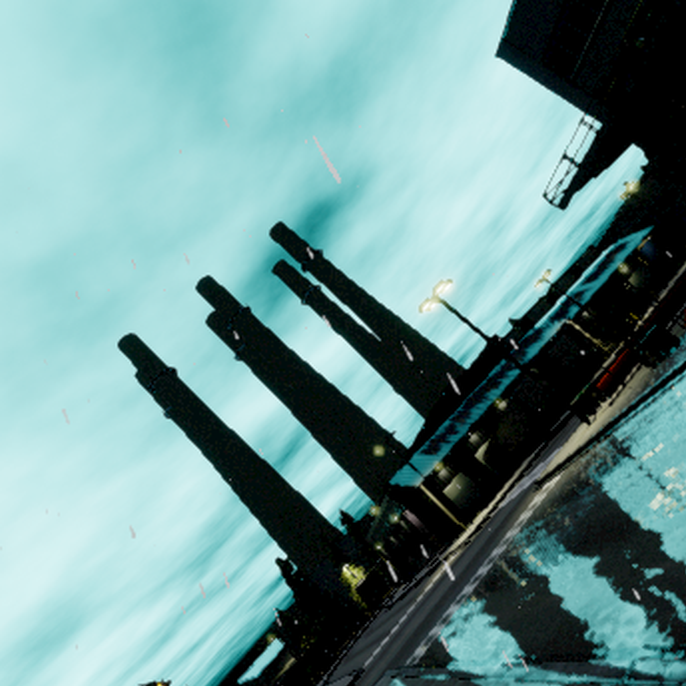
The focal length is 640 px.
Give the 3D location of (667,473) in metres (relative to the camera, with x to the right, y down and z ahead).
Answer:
(6.81, 2.66, 13.41)

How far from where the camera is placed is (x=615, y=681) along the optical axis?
760cm

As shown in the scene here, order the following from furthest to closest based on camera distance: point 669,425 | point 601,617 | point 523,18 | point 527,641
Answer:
point 523,18 → point 669,425 → point 527,641 → point 601,617

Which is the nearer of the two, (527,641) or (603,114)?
(527,641)

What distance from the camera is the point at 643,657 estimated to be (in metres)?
8.00

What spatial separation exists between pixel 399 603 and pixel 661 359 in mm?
52041

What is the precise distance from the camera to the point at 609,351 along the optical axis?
2528 inches

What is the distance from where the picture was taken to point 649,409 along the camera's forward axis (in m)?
21.2

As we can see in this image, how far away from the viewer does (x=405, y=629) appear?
40.6 meters

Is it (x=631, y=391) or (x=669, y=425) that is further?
(x=631, y=391)

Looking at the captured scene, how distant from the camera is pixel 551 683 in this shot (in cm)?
954

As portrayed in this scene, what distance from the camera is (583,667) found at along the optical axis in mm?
8797

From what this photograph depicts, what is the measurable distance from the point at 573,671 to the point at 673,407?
11.1 metres

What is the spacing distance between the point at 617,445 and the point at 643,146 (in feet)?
49.3

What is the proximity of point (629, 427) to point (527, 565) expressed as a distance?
613cm

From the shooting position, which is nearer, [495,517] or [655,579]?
[655,579]

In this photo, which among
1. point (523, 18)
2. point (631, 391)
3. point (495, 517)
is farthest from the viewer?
point (495, 517)

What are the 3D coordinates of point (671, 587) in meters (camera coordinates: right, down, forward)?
(4.54, 3.30, 8.97)

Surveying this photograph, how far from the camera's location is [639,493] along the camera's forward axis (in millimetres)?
14269

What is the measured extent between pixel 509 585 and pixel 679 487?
950cm

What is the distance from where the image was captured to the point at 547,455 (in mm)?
43917

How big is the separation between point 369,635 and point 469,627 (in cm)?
5949

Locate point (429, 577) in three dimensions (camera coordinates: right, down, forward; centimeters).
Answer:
(784, 2016, 5793)
